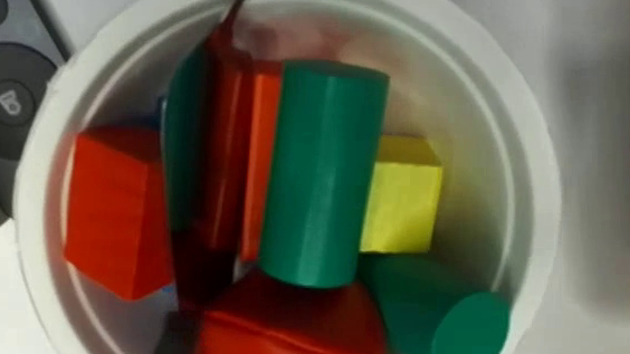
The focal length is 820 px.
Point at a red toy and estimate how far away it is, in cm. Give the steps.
Pixel: (116, 227)
Edge pixels: (118, 126), (118, 295)
Apparent size = 295 - 126 = 169 px
True size ≈ 4.8 cm
Distance from the camera = focal length × true size / apparent size = 820 × 4.8 / 169 = 23.3 cm
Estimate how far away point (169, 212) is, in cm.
23.3
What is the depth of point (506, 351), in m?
0.251
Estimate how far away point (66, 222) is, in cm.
24.1
